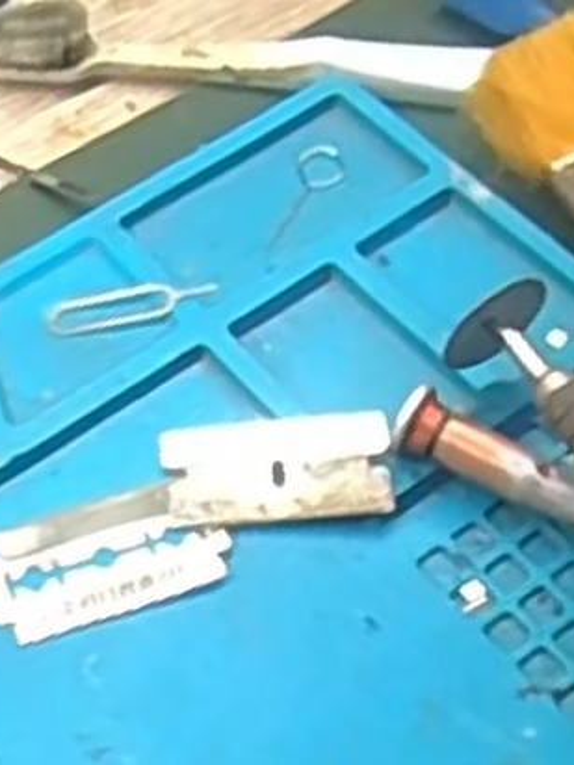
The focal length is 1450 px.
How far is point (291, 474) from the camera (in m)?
0.258
